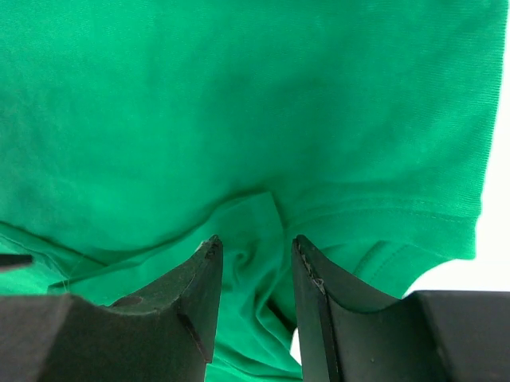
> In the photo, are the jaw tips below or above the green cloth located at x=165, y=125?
below
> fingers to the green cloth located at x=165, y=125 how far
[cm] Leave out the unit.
7.1
